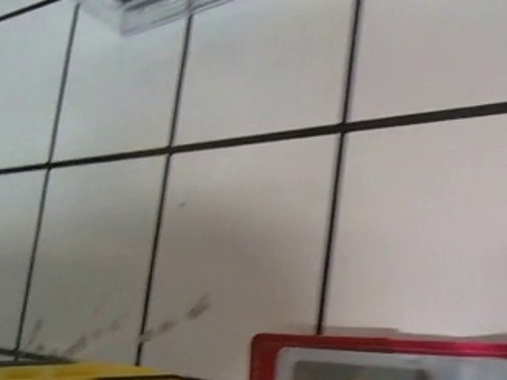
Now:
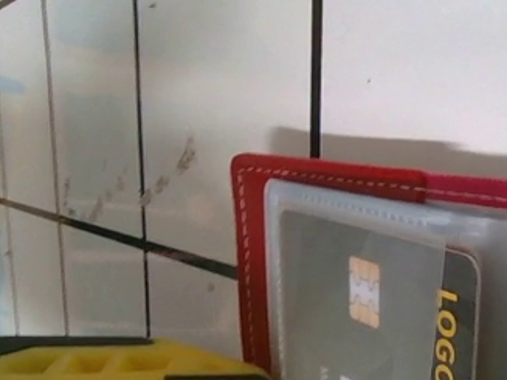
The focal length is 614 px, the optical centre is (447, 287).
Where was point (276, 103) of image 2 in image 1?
[291, 279]
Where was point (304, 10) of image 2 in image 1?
[320, 228]
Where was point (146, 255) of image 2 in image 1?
out of view
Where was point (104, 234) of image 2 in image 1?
hidden
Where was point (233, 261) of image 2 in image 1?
out of view
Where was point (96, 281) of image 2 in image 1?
out of view
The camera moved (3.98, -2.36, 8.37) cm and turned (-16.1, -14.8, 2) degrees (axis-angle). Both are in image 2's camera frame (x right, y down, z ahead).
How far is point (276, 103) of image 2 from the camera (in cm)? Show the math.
In image 1: (291, 279)
Lens distortion: small
Corrected for the turn = (291, 279) rotated by (16.1, 14.8, -2) degrees = (447, 106)
Shift in x = 447 - 276 = 171 px
Pixels from centre = 447 - 447 = 0 px
Depth = (focal length * move right - pixels from centre * move ahead) / shift = (614 * 3.98 - 0 * 8.37) / 171 = (2443.72 - 0) / 171 = 2443.72 / 171 = 14.3 cm
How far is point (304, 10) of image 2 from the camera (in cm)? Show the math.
In image 1: (320, 228)
Lens distortion: small
Corrected for the turn = (320, 228) rotated by (16.1, 14.8, -2) degrees = (473, 48)
Shift in x = 473 - 304 = 169 px
Pixels from centre = 473 - 447 = 26 px
Depth = (focal length * move right - pixels from centre * move ahead) / shift = (614 * 3.98 - 26 * 8.37) / 169 = (2443.72 - 217.62) / 169 = 2226.1 / 169 = 13.2 cm
